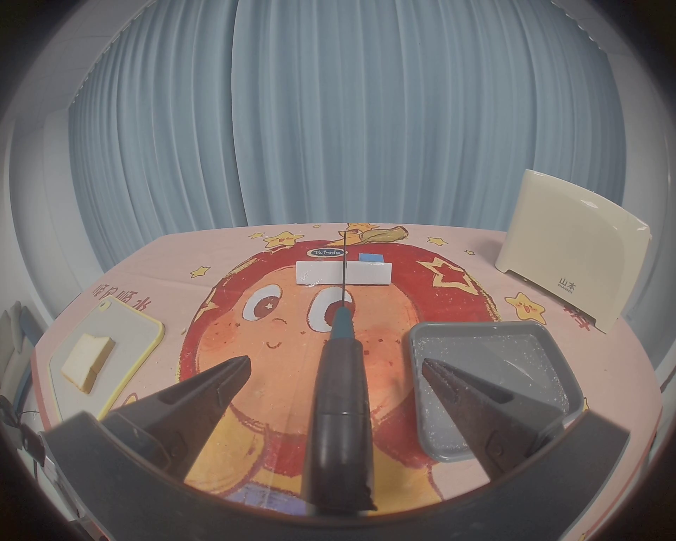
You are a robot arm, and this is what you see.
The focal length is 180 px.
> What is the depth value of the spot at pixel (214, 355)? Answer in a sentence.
From the viewpoint of this photo, the spot at pixel (214, 355) is 13.8 cm away.
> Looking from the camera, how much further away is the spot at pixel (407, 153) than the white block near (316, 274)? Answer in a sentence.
The spot at pixel (407, 153) sits deeper in the scene than the white block near (316, 274), by 49.7 cm.
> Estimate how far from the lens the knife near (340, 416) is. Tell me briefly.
The knife near (340, 416) sits 5.2 cm from the camera.
